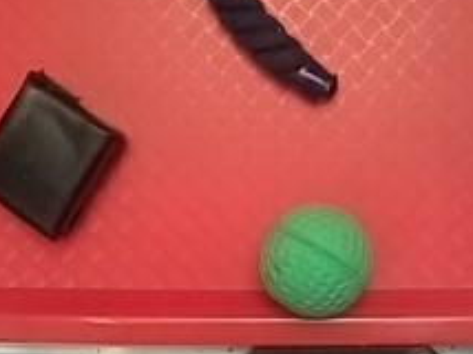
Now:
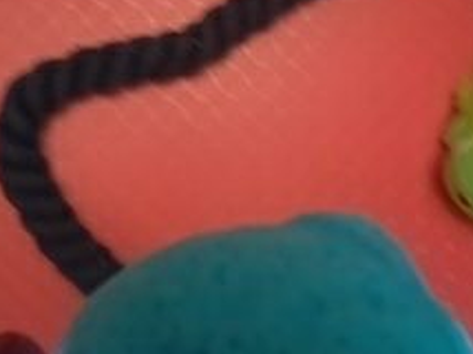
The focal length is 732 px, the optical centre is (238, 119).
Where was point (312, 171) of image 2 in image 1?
out of view
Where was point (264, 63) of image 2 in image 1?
out of view
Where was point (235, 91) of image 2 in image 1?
out of view
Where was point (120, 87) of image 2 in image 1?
out of view
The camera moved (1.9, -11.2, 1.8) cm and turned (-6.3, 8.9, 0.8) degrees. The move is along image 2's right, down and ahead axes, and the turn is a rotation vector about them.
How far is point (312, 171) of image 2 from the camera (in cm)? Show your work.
In image 1: out of view, so can't triangulate
Estimated depth ≈ 27.4 cm
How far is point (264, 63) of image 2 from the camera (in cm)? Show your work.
In image 1: out of view, so can't triangulate
Estimated depth ≈ 27.1 cm
